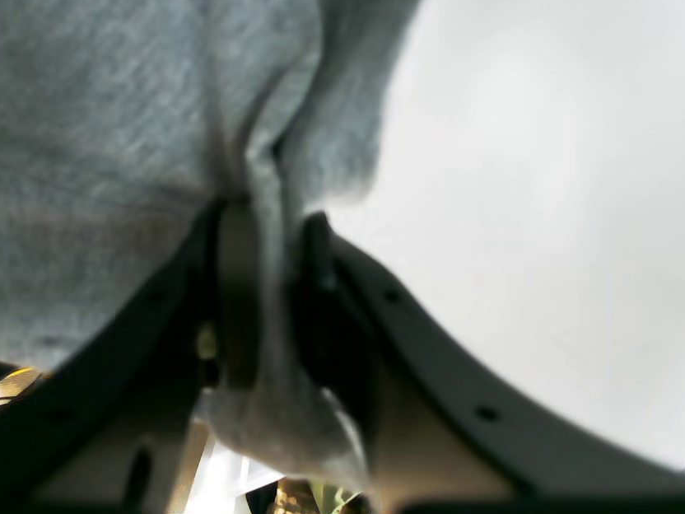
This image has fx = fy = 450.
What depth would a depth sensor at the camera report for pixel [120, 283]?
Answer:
12.1 cm
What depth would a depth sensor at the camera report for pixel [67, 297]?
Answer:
12.0 cm
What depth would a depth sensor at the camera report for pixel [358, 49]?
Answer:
11.0 cm
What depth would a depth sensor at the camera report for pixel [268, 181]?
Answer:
10.7 cm
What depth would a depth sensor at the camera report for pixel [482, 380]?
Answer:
6.8 cm
